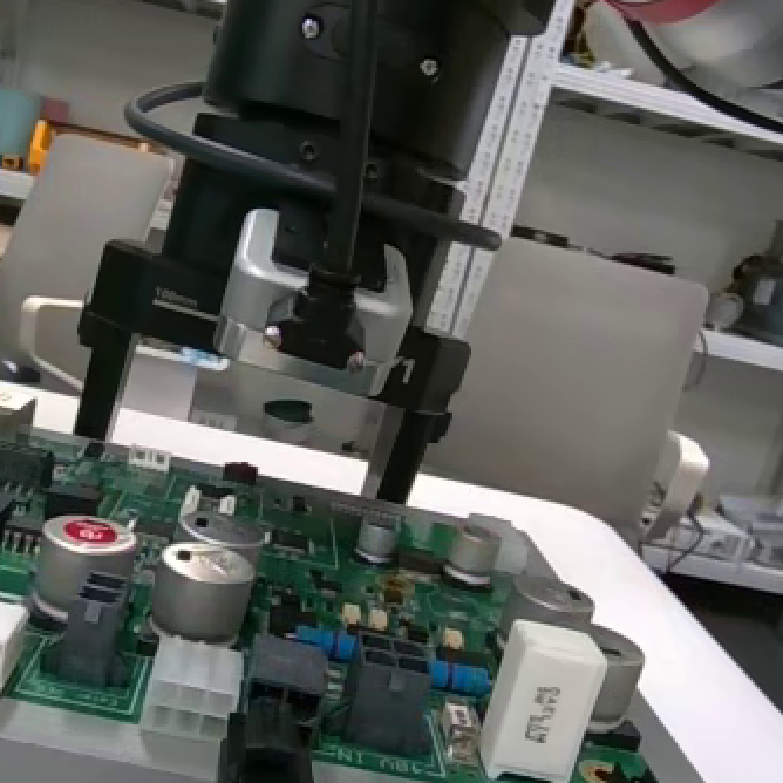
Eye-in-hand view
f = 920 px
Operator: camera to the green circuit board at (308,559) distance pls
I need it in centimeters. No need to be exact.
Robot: Around 22 centimeters
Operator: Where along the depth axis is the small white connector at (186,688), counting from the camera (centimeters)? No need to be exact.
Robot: Around 14 centimeters
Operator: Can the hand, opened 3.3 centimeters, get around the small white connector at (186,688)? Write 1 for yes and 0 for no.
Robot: 1
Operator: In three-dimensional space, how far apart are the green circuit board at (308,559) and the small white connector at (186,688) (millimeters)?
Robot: Around 82 millimeters
